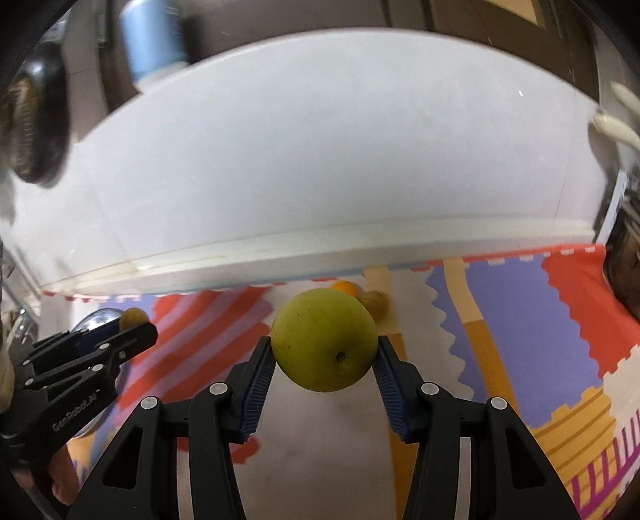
Input: open gripper how much for the large yellow-green round fruit at (323, 335)?
A) 12.2 cm
B) 7.3 cm
C) 4.4 cm
D) 2.7 cm
Output: C) 4.4 cm
Input: Next, the distance between the large yellow-green round fruit at (323, 335) and the smaller speckled brown fruit at (134, 317).
A) 14.8 cm
B) 2.1 cm
C) 4.0 cm
D) 7.7 cm
Output: A) 14.8 cm
Input: Which one is closer up, the smaller speckled brown fruit at (134, 317) or the large yellow-green round fruit at (323, 335)?
A) the large yellow-green round fruit
B) the smaller speckled brown fruit
Output: A) the large yellow-green round fruit
